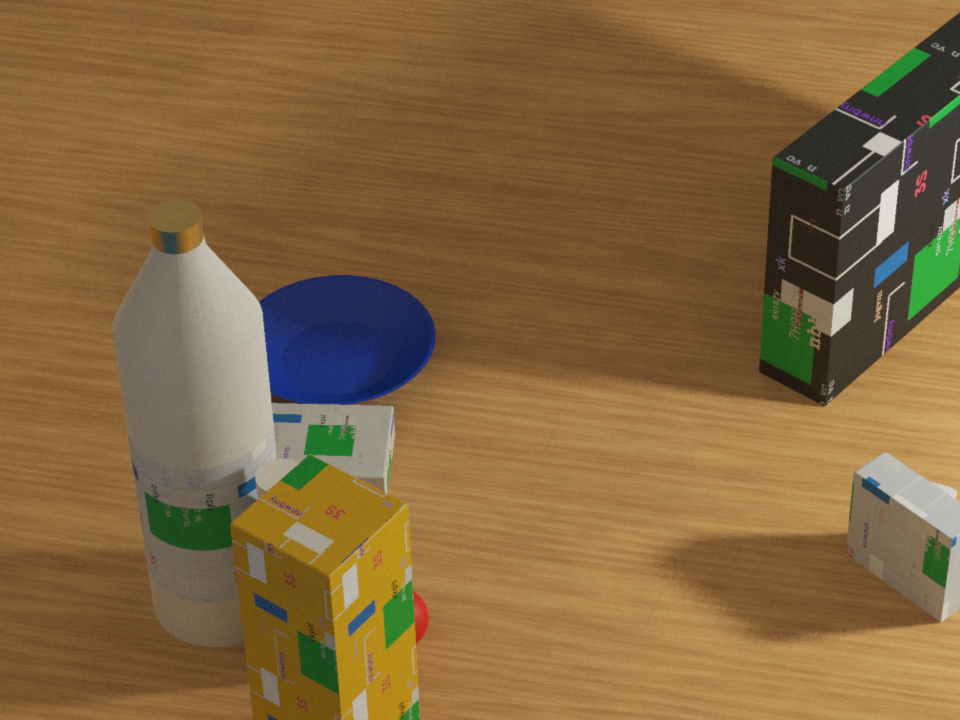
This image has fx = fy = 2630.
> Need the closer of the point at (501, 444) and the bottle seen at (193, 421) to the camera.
bottle seen at (193, 421)
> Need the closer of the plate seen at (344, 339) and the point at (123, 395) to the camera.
point at (123, 395)
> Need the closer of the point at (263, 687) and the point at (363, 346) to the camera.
point at (263, 687)
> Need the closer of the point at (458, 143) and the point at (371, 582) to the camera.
point at (371, 582)
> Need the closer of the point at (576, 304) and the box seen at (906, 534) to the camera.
box seen at (906, 534)
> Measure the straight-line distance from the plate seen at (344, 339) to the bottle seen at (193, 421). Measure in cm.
35
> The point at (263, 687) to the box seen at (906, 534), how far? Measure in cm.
42
